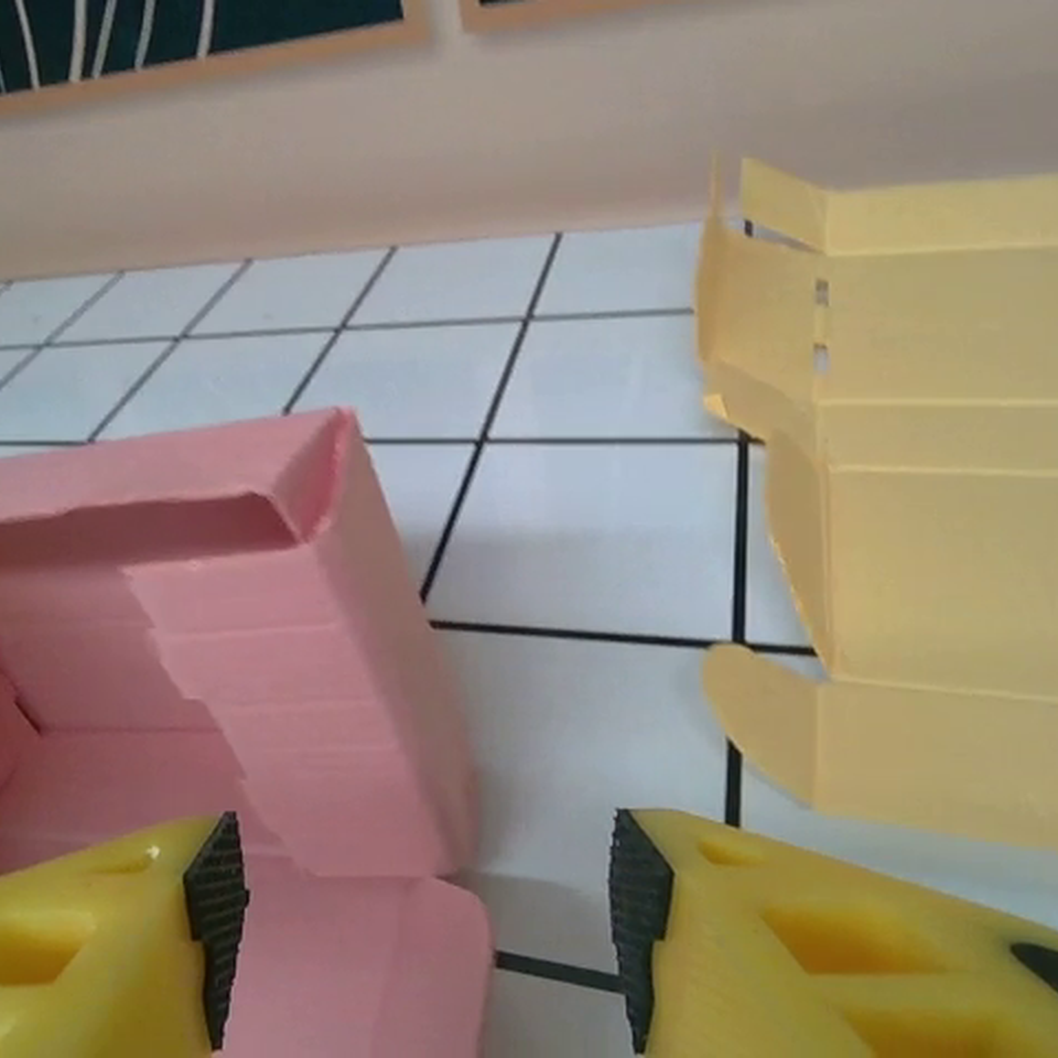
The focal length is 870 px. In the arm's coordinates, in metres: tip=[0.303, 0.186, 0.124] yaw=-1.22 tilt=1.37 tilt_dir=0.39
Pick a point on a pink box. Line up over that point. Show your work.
Pink box: pixel (232, 640)
Spot straight below the gripper: below the picture
Offset right in the picture ≈ -0.041 m
Offset up in the picture ≈ 0.066 m
Picture right, in the arm's axes = (cos(yaw), sin(yaw)) = (cos(-1.22), sin(-1.22)) = (0.344, -0.939)
Picture up, in the arm's axes = (-sin(yaw), cos(yaw)) = (0.939, 0.344)
Move = offset right × picture right + offset up × picture up = -0.041 × (0.344, -0.939) + 0.066 × (0.939, 0.344) = (0.048, 0.061) m
New position = tip + move = (0.303, 0.186) + (0.048, 0.061) = (0.351, 0.247) m
Distance to move = √(0.048² + 0.061²) = 0.078 m
Lined up already (within 0.02 m)? 0.078 ≥ 0.02, so no
